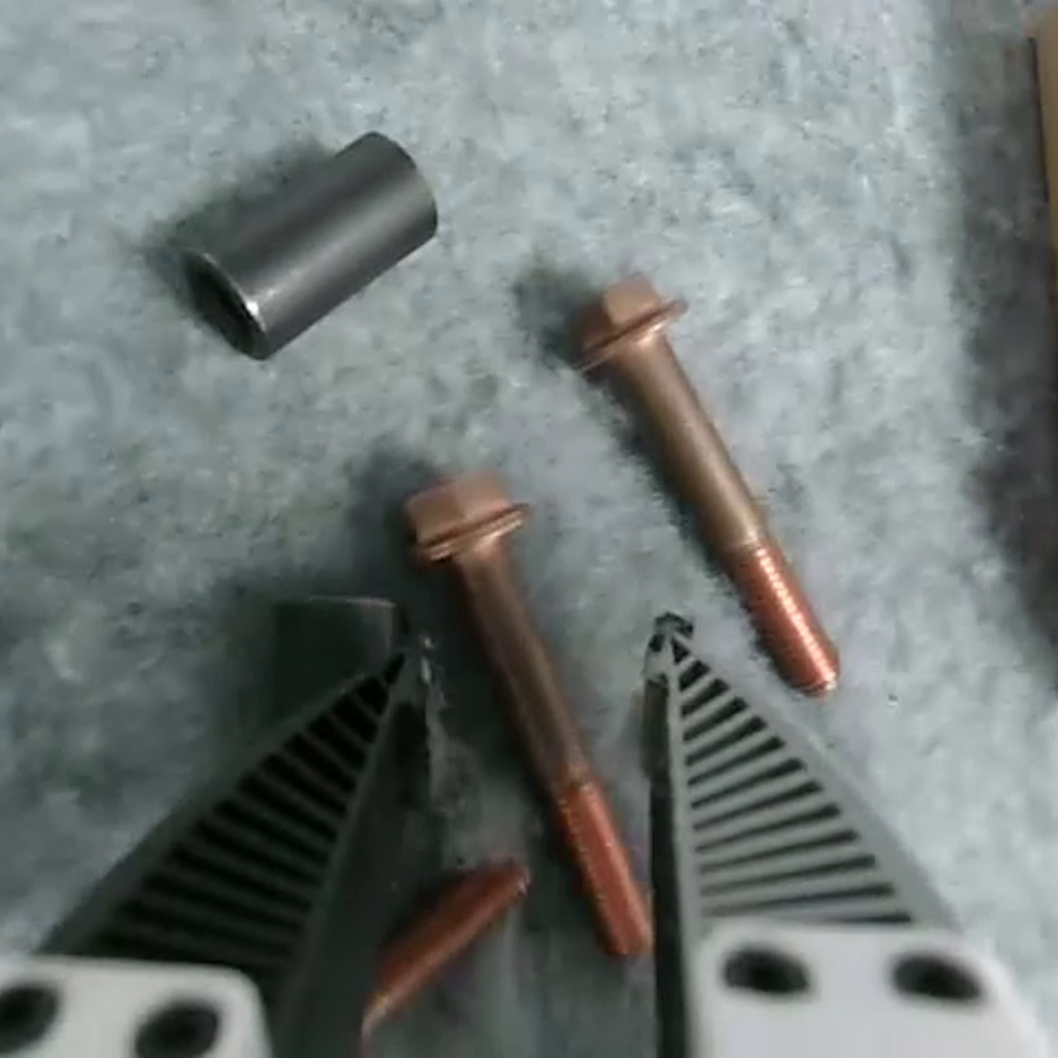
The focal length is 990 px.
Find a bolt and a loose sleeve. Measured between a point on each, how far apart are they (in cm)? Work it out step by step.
Bolt: at (530, 706), depth: about 14.2 cm
Loose sleeve: at (314, 245), depth: about 13.7 cm
Gap across the image: about 7.1 cm
Depth gap = 14.2 - 13.7 = 0.5 cm
Total distance = sqrt(gap across the image^2 + depth gap^2) = sqrt(7.1^2 + 0.5^2) = 7.1 cm
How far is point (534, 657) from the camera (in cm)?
14.3
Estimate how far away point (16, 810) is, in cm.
12.5
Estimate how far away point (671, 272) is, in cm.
17.4
